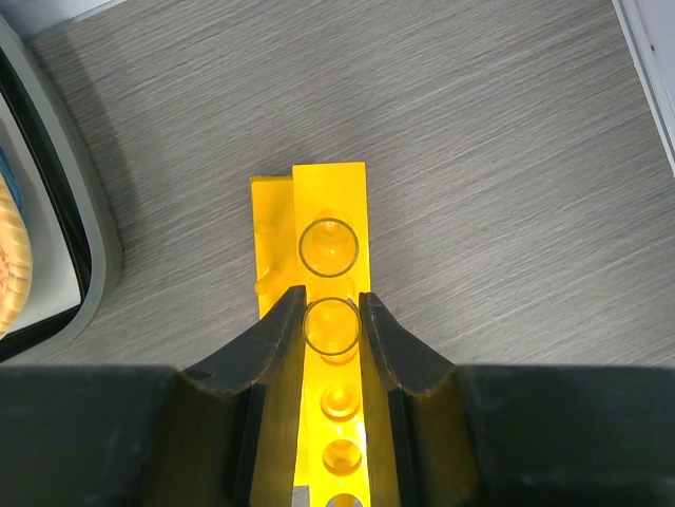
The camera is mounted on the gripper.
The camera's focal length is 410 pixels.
left/right distance from the fingertips to the yellow holed rack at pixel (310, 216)
Answer:
1.2 cm to the left
What is the projected distance from the fingertips to the yellow holed rack along the approach direction?
a. 14.3 cm b. 7.0 cm
Answer:
b. 7.0 cm
